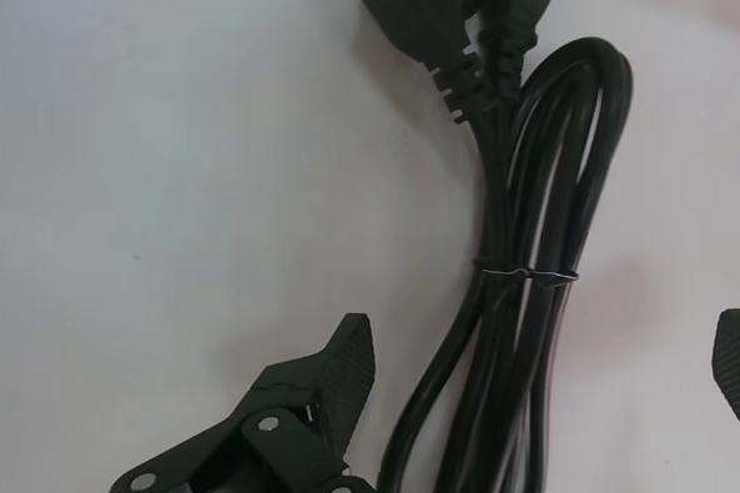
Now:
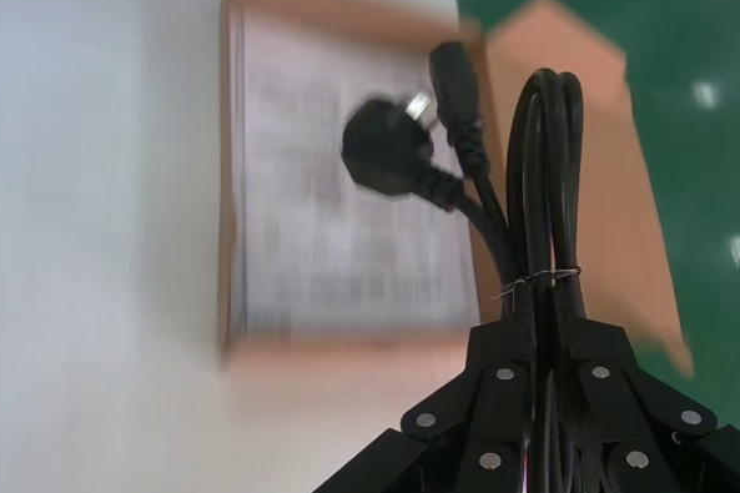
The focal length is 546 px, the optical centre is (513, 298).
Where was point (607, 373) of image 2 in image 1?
on the gripper
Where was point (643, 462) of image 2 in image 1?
on the gripper
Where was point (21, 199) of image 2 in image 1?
out of view
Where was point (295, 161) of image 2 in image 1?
out of view
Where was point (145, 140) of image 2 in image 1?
out of view
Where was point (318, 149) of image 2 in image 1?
out of view
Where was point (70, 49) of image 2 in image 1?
out of view
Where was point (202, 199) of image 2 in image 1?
out of view
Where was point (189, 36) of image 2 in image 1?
out of view
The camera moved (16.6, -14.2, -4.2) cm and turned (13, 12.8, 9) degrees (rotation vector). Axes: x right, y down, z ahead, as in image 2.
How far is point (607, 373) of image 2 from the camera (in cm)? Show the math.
Match in image 1: it moves with the camera, so can't triangulate
Depth by eye: about 11.5 cm
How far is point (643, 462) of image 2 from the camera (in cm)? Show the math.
Match in image 1: it moves with the camera, so can't triangulate
Depth by eye: about 8.9 cm
